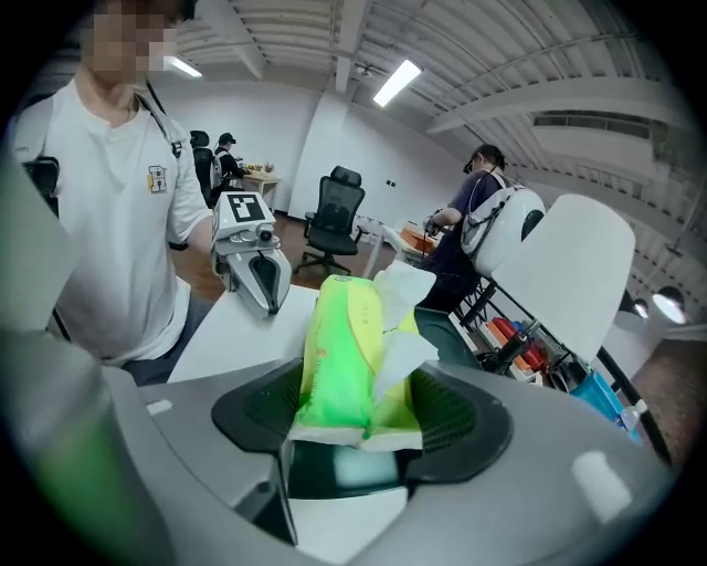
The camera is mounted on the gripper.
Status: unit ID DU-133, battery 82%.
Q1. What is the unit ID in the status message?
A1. The unit ID is DU-133.

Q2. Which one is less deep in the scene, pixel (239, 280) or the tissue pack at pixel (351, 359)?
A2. The tissue pack at pixel (351, 359).

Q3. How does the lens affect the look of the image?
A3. Wide fisheye distortion with dark corners

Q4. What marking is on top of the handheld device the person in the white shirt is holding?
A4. It has a square black and white marker pattern.

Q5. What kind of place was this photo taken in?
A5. It is an indoor workspace with white walls and a white ceiling with exposed beams.

